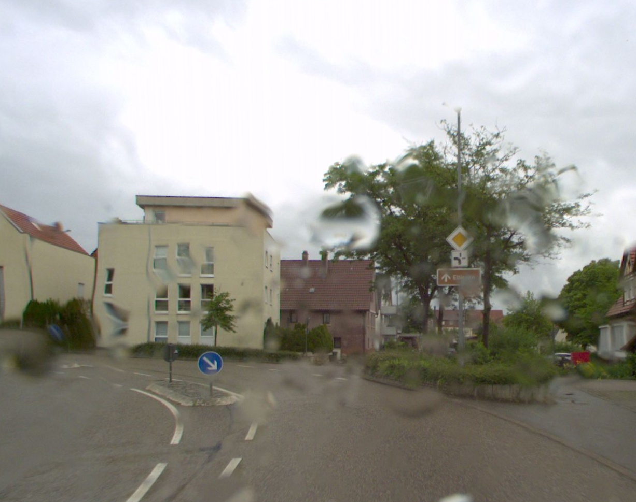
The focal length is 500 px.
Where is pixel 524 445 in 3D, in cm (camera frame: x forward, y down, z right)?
(643, 268, 292)

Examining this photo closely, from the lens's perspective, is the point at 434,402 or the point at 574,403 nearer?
the point at 434,402

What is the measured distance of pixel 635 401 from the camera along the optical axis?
45.9ft

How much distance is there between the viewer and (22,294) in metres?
40.8

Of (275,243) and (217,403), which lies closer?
(217,403)

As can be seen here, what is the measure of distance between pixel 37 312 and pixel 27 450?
35394 millimetres

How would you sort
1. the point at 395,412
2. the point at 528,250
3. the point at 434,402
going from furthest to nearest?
the point at 528,250
the point at 434,402
the point at 395,412

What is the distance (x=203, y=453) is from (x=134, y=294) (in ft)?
114

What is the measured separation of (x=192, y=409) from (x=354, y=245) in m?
13.3

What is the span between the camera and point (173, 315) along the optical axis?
39548 millimetres

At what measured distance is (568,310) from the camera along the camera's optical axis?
4905 centimetres

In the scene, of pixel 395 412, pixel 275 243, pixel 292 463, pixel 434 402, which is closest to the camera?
pixel 292 463

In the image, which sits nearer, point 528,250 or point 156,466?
point 156,466

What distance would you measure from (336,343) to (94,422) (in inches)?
1623

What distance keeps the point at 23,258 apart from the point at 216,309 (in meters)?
15.8

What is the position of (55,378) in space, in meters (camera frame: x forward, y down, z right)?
(20.17, 4.83, -9.50)

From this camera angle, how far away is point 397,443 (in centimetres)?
699

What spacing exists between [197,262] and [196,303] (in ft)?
9.73

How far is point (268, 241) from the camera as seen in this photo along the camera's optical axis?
4213 centimetres

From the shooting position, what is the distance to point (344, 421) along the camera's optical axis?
9.29 m

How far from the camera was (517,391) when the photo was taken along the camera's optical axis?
12.5 meters

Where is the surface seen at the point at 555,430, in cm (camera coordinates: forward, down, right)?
(741, 286, 390)

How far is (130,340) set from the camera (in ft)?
130
